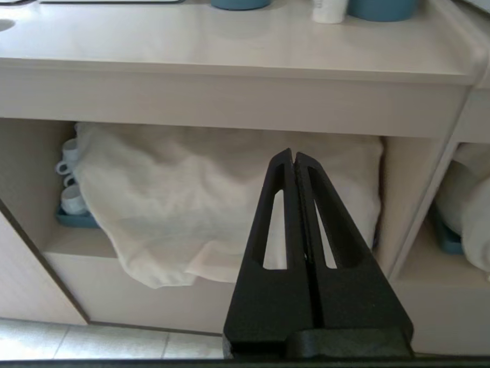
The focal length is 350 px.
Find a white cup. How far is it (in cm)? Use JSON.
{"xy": [75, 208], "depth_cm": 85.8}
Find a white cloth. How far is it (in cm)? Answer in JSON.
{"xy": [170, 178], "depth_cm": 78.0}
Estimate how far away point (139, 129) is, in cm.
83.8
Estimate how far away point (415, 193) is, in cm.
60.7
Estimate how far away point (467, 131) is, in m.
0.503
